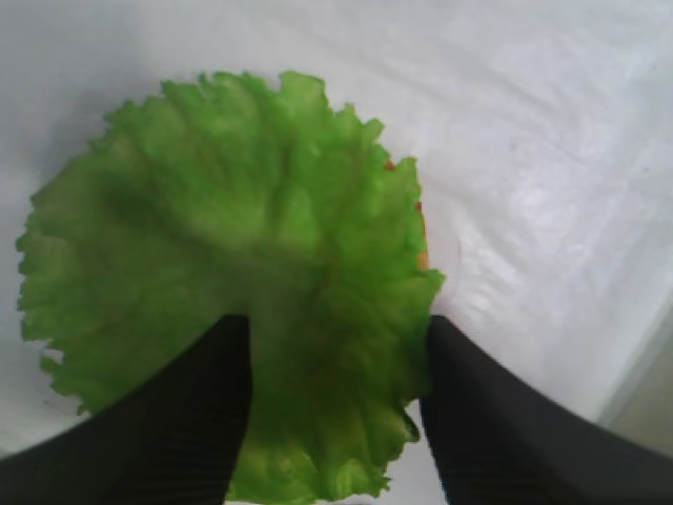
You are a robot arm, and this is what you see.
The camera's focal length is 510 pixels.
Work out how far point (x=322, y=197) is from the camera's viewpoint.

I'd say 12.8 cm.

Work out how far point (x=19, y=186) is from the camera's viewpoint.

I'd say 15.4 cm.

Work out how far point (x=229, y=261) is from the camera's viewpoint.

I'd say 13.4 cm.

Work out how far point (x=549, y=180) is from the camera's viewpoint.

I'd say 14.3 cm.

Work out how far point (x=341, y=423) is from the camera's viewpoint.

I'd say 13.0 cm.

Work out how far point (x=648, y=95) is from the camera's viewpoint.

I'd say 13.8 cm.

